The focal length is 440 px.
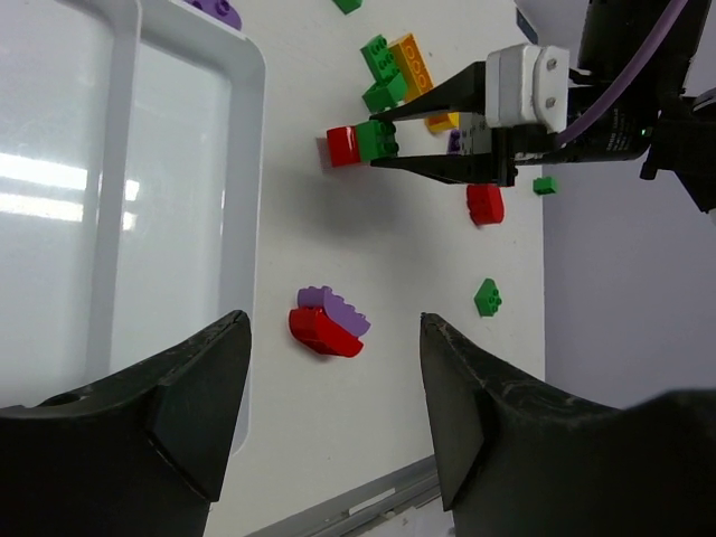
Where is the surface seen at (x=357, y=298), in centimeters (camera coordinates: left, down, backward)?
(-0.7, 2.4, -42.1)

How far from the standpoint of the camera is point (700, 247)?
70.3cm

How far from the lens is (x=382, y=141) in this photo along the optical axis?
372 millimetres

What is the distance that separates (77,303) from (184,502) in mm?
192

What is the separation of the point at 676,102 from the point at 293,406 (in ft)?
1.150

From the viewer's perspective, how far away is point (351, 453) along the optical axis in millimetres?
409

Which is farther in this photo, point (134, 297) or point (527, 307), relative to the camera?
point (527, 307)

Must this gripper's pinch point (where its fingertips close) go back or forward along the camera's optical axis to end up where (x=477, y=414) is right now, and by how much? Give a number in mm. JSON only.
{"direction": "back", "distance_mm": 68}

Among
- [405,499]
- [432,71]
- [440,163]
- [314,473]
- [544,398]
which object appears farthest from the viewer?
[432,71]

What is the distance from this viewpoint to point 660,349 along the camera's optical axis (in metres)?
0.729

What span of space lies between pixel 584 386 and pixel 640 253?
257 mm

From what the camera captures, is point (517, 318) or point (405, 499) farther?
point (517, 318)

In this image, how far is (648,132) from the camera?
31.3cm

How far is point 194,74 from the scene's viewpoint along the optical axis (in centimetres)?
30.0

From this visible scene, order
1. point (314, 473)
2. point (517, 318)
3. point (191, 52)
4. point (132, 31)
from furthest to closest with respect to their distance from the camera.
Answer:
point (517, 318), point (314, 473), point (191, 52), point (132, 31)

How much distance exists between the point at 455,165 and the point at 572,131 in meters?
0.083

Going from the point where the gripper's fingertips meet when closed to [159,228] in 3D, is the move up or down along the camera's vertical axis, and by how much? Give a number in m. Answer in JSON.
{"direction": "up", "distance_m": 0.045}

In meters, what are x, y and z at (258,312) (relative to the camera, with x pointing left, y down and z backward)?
(0.069, 0.031, -0.337)

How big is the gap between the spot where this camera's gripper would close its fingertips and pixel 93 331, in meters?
0.166

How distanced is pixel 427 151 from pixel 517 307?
325mm

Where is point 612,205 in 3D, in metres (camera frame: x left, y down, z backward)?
(-0.476, -0.122, -0.788)

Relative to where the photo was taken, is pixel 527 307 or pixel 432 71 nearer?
pixel 432 71

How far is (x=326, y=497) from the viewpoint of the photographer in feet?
1.261

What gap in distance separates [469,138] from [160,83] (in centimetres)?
23.2

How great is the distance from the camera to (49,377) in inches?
9.12

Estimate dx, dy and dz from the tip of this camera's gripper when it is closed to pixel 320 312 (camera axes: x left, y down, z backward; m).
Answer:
(0.017, 0.014, -0.194)

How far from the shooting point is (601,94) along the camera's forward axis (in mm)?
301
